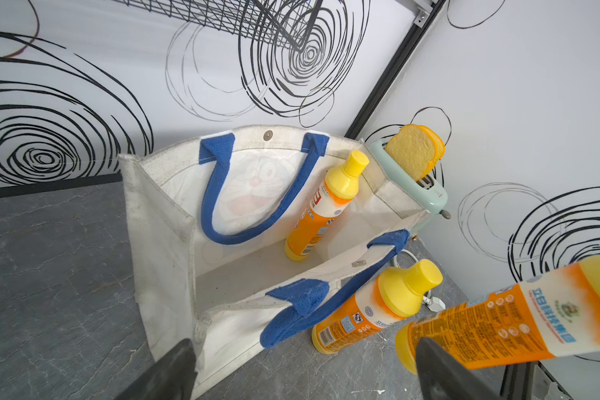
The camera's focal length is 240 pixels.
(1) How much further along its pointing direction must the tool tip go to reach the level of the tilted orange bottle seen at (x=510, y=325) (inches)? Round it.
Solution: 3 inches
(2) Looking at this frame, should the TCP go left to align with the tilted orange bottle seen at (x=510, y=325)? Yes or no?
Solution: no
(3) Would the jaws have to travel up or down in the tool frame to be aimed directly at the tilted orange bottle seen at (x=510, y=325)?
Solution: down
